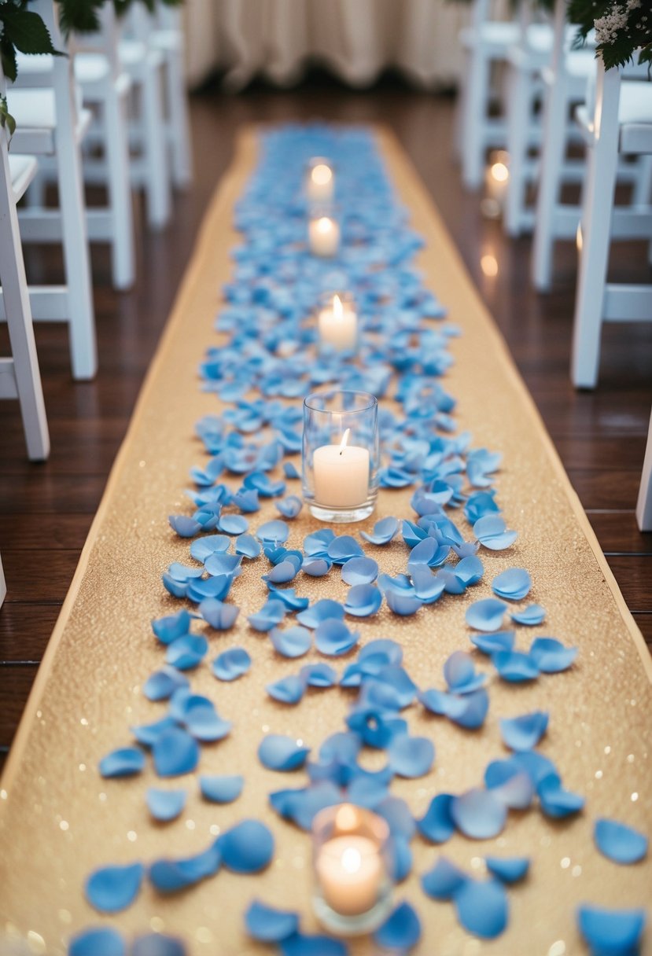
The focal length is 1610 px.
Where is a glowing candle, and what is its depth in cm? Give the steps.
Pixel: (341, 474)
Edges: (340, 507), (347, 428)
Span in the image = sqrt((347 - 340)^2 + (507 - 428)^2) = 79 px
Physical span ≈ 8.5 cm
Distance = focal length * physical span / span in the image = 1610 * 8.5 / 79 = 173.2 cm
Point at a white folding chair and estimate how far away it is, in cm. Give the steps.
Pixel: (147, 114)
Edges: (136, 5), (156, 229)
Span in the image = sqrt((156 - 136)^2 + (229 - 5)^2) = 225 px
Physical span ≈ 41.4 cm
Distance = focal length * physical span / span in the image = 1610 * 41.4 / 225 = 296.2 cm
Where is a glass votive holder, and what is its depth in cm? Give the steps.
Pixel: (340, 455)
Edges: (340, 391), (340, 522)
Span in the image = 522 - 391 = 131 px
Physical span ≈ 14.2 cm
Distance = focal length * physical span / span in the image = 1610 * 14.2 / 131 = 174.5 cm
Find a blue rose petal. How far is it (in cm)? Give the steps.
Pixel: (483, 907)
Edges: (469, 880), (495, 937)
Span in the image = sqrt((495 - 469)^2 + (937 - 880)^2) = 63 px
Physical span ≈ 5.1 cm
Distance = focal length * physical span / span in the image = 1610 * 5.1 / 63 = 130.3 cm
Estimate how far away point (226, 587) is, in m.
1.621
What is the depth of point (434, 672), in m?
1.530
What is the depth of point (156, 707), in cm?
149.3
